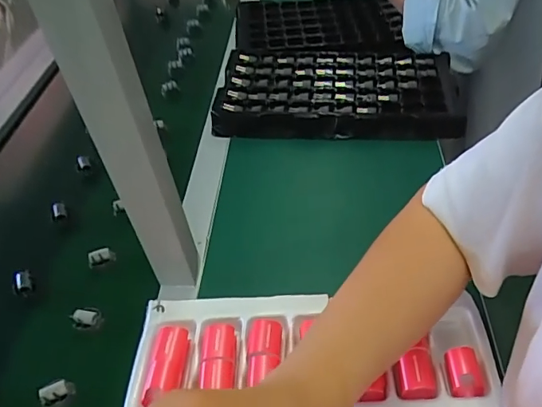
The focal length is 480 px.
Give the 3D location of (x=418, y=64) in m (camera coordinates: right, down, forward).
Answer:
(0.238, -0.223, 0.771)

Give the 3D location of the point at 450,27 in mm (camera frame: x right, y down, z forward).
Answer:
(293, -285, 777)

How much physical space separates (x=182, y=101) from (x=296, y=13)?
0.978 ft

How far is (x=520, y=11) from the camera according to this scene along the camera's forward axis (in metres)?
0.78

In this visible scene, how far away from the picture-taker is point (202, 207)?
78.1 centimetres

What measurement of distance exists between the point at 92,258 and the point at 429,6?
0.64m

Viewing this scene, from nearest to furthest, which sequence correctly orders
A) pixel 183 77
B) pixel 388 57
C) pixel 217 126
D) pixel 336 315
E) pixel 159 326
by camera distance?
pixel 336 315
pixel 159 326
pixel 217 126
pixel 388 57
pixel 183 77

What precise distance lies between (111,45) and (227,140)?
1.188ft

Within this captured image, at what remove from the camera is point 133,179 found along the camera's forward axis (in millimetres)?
426

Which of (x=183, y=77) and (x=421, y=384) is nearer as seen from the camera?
(x=421, y=384)

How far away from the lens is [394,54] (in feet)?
2.65

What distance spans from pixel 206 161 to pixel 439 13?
0.44 m

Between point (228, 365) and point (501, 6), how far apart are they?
27.48 inches

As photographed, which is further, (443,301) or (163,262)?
(163,262)

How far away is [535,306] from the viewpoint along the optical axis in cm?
31.2

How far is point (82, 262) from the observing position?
55.8 centimetres

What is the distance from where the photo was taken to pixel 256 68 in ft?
2.65

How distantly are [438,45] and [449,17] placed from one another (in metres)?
0.04

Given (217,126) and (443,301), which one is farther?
(217,126)

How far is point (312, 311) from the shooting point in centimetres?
46.0

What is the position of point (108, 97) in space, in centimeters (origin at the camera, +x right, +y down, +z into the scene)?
(-11.3, -7.3, 36.6)

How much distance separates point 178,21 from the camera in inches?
41.90

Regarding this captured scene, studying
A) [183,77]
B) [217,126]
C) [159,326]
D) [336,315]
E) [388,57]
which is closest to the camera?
[336,315]
